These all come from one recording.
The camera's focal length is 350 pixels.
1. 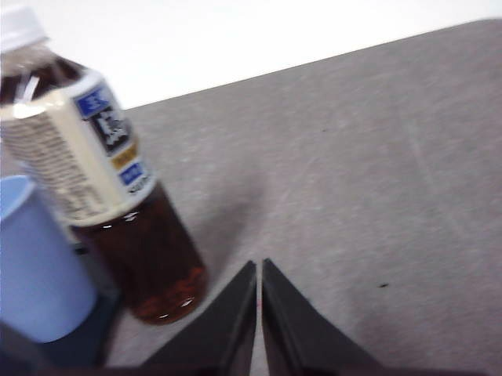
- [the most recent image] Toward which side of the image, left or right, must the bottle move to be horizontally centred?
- right
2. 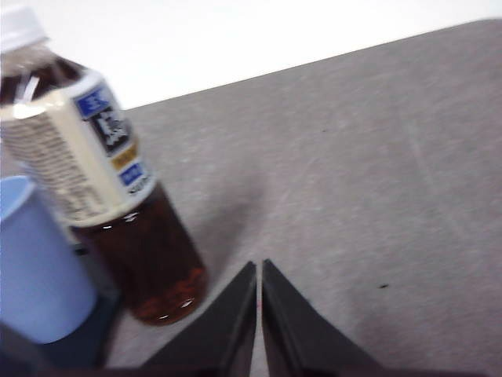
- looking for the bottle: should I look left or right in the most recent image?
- left
